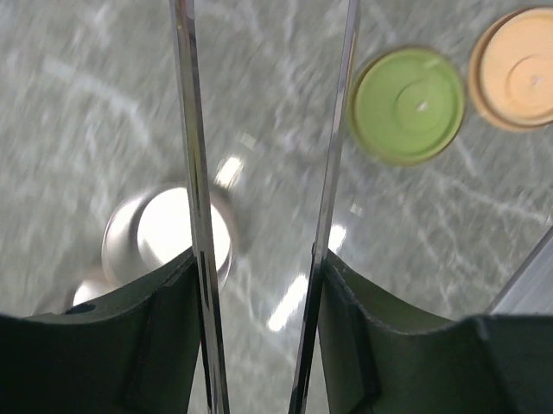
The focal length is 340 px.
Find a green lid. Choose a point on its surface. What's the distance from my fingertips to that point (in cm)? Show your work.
Where the fingertips would meet: at (261, 249), depth ≈ 14.9 cm
Green lid: at (408, 97), depth ≈ 32.6 cm
Ahead = object depth - fingertip depth = 32.6 - 14.9 = 17.7 cm
Right of the fingertips ≈ 13.5 cm
Down from the fingertips ≈ -12.7 cm
Straight-line distance = √(ahead² + right² + down²) = √(17.7² + 13.5² + (-12.7)²) = 25.6 cm
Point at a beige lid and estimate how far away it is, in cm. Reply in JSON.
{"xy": [517, 58], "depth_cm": 32.2}
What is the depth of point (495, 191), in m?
0.353
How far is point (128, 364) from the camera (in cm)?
6.6
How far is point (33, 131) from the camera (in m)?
0.344
